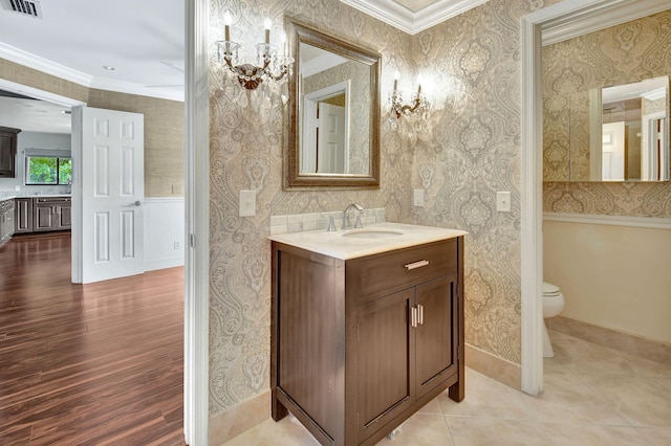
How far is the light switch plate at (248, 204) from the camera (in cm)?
172.5
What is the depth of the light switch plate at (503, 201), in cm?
210.9
